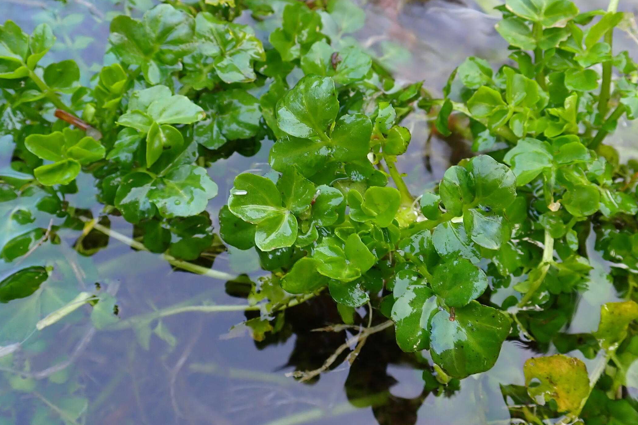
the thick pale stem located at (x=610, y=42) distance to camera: 24.9cm
